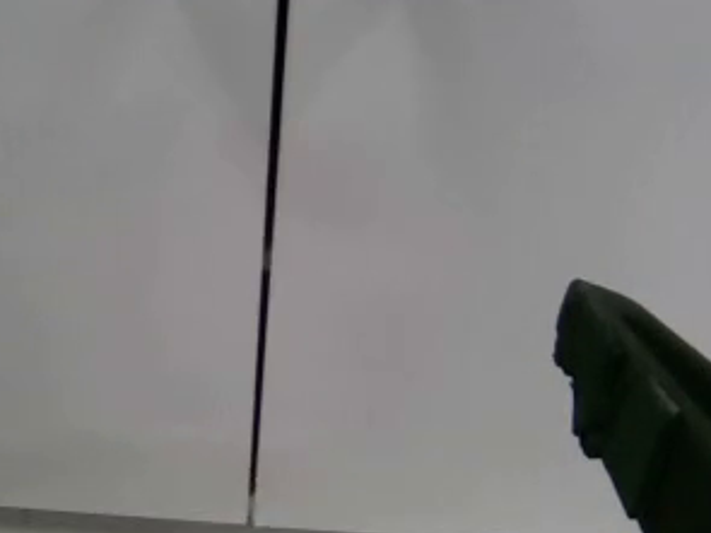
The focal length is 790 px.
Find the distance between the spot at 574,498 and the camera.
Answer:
53.0 cm
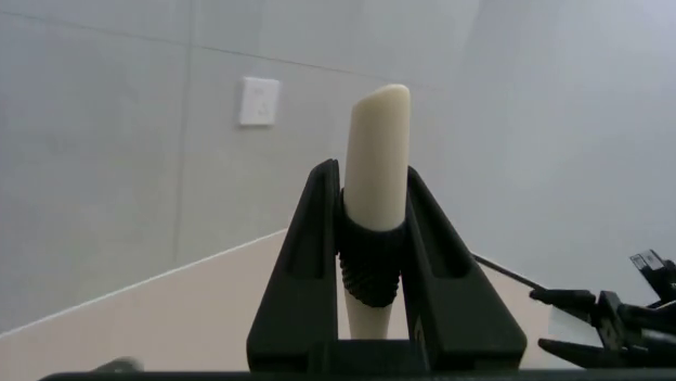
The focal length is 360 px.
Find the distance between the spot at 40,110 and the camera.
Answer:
37.6 cm
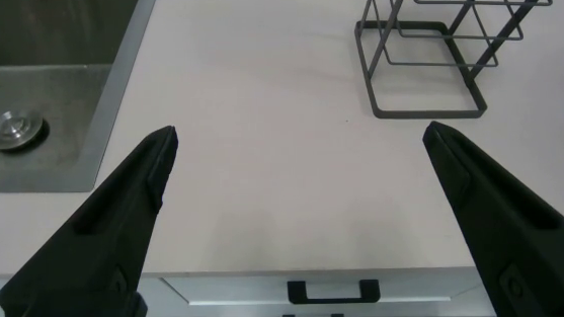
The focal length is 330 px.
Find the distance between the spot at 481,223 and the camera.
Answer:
9.8 cm
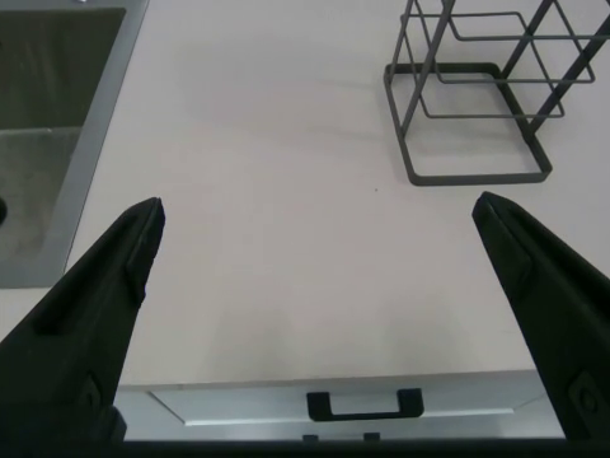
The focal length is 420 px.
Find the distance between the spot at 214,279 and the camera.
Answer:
28.9 cm
